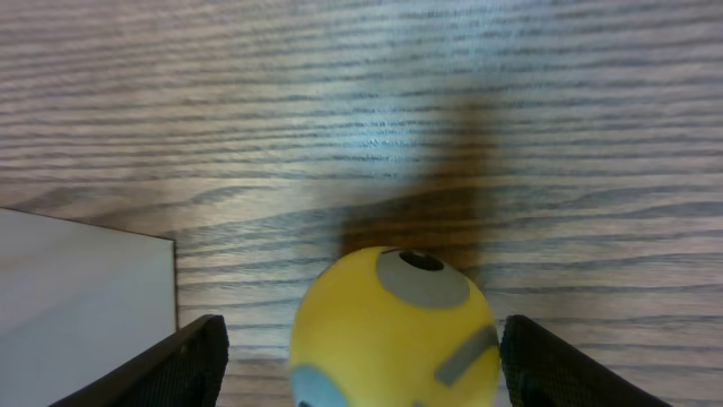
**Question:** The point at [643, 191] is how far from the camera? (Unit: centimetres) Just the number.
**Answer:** 11.0

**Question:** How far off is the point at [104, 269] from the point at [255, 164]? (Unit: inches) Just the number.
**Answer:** 3.4

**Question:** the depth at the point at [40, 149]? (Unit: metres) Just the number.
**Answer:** 0.150

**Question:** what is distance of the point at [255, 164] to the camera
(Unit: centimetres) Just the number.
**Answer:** 13.3

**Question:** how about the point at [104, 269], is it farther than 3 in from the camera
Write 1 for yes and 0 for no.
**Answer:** 1

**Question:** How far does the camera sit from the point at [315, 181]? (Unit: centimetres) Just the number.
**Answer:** 13.0

